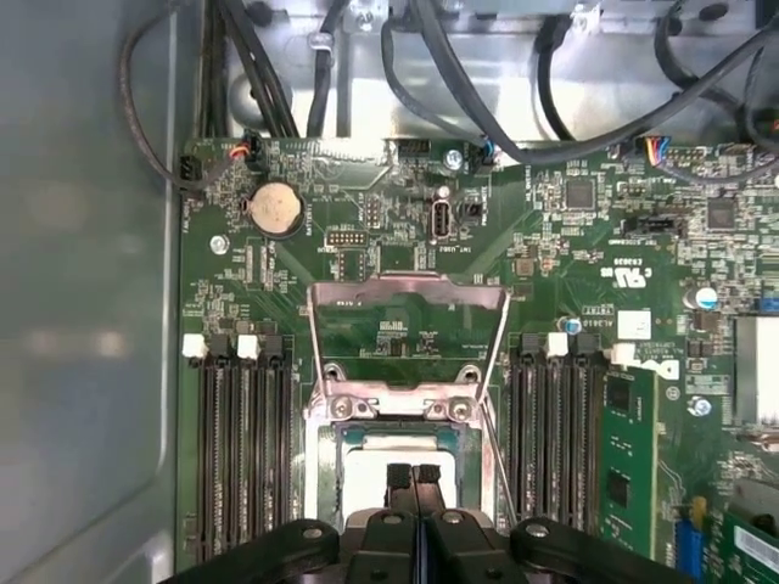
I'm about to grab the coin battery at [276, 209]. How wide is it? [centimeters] about 2.2 centimetres
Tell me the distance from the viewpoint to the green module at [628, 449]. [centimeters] about 17.0 centimetres
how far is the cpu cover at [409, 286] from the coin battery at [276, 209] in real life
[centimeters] about 6.0 centimetres
